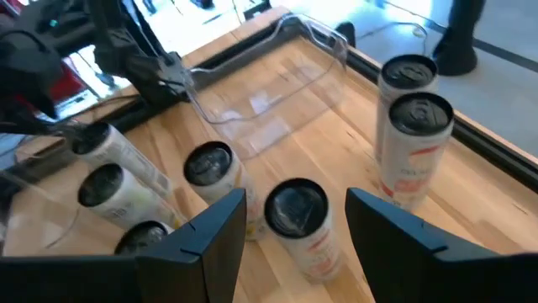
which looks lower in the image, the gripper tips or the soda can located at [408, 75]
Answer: The gripper tips are lower in the image.
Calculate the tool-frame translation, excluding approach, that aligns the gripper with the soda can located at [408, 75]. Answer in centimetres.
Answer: To line the gripper up with the soda can located at [408, 75] in its own frame, it should move 12.8 centimetres to the right and 3.1 centimetres up.
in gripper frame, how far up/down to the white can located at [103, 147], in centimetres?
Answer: In the tool frame, the vertical correction needed to align with the white can located at [103, 147] is 6.0 centimetres down.
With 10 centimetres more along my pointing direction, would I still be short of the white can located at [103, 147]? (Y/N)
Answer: Y
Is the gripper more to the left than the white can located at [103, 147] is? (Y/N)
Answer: N
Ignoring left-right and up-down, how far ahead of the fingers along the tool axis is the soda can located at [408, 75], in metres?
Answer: To be level with the soda can located at [408, 75], the gripper must still advance 0.194 metres.
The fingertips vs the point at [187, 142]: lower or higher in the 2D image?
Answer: The fingertips are lower in the 2D image.
